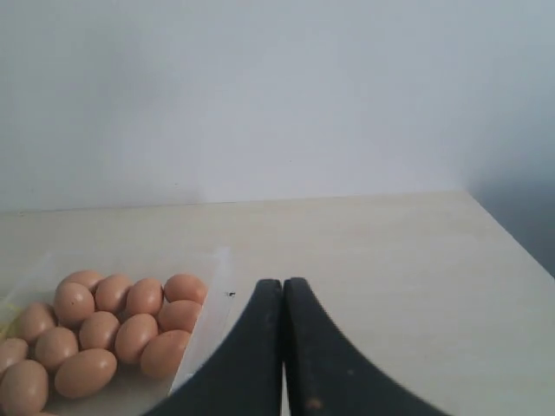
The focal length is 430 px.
Prompt: Down or up — which way should the gripper shift in the frame to retreat from the box at x=132, y=393?
Response: Up

Prompt: hey, quick one: which side does the brown egg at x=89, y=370 need to scoot toward to be centred horizontally in the picture?
Response: Right

Prompt: Horizontally, does moving the gripper right lead away from the box at x=132, y=393? Answer yes or no.
Response: Yes

Prompt: Is 50 cm of forward travel enough to carry the fingertips beyond the point where they line up with the box at x=132, y=393? Answer yes or no.
Response: Yes

